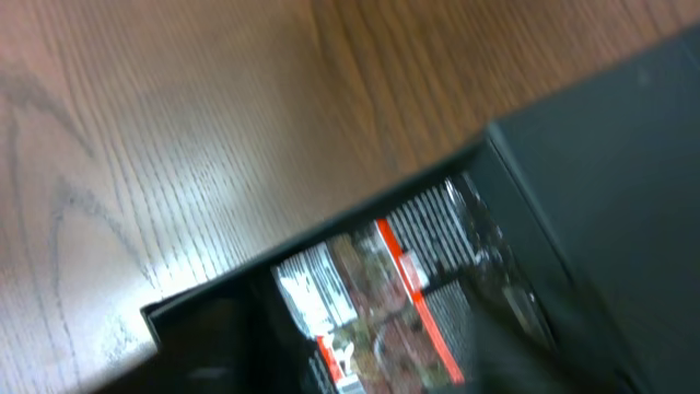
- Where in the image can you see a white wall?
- I don't see the white wall anywhere in the frame.
